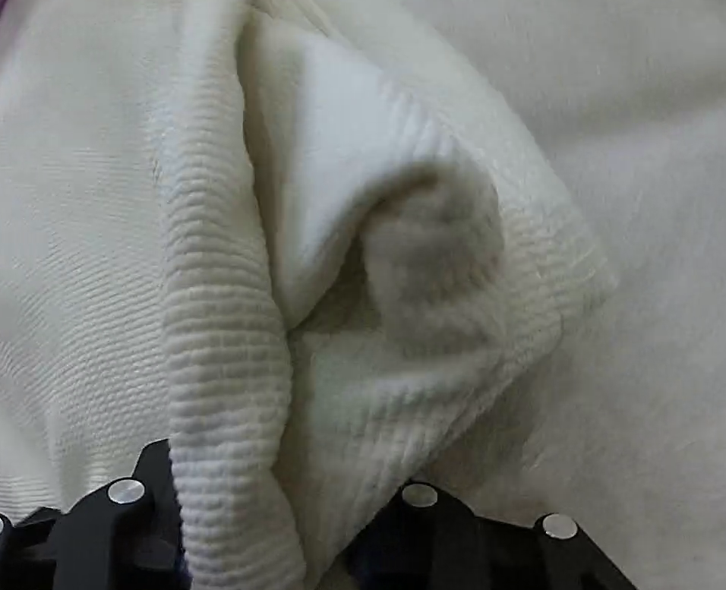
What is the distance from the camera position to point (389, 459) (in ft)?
0.283

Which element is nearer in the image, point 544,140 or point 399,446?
point 399,446

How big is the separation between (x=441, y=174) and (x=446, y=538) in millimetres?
63

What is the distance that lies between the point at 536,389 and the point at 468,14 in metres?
0.131

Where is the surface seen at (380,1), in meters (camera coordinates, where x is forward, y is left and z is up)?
(0.157, -0.012, 0.114)

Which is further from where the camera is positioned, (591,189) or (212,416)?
(591,189)

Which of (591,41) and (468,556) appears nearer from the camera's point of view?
(468,556)

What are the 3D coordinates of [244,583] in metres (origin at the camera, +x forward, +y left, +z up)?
(0.071, 0.019, -0.053)

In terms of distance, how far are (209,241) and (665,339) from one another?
0.130 meters

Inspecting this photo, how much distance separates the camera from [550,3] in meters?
0.132

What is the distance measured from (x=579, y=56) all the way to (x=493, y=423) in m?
0.121

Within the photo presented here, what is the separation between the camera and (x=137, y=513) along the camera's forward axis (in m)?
0.071

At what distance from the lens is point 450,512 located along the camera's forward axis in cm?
8.0

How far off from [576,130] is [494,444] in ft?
0.334

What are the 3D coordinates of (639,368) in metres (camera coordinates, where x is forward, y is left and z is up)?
(0.125, -0.086, -0.022)

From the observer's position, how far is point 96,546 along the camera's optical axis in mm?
59

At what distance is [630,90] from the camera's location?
12.3cm

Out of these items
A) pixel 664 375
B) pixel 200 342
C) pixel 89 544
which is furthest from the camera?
pixel 664 375

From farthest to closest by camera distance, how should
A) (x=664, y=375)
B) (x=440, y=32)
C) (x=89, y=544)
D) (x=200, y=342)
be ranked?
(x=440, y=32) > (x=664, y=375) > (x=200, y=342) > (x=89, y=544)

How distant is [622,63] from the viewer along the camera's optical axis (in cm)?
12.3

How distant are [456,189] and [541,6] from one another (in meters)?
0.109

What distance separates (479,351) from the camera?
3.61 inches

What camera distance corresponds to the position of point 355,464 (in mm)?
87
